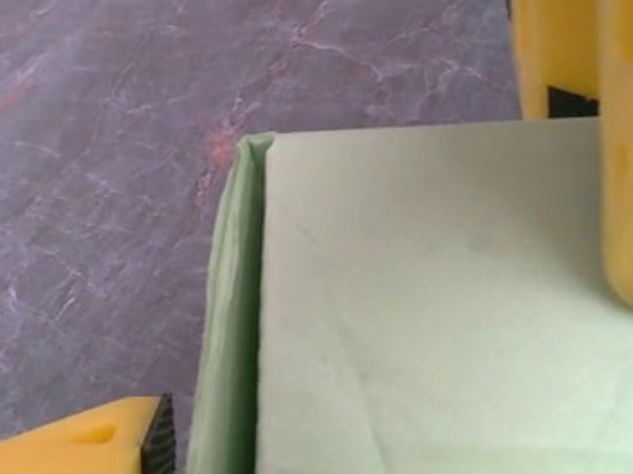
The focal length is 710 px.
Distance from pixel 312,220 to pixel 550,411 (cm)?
3.0
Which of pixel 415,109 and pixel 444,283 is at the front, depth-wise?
pixel 444,283
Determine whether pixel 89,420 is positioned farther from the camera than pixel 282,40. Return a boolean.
false
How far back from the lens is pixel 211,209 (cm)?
21.8
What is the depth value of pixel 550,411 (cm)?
6.9
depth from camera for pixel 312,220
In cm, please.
8.1
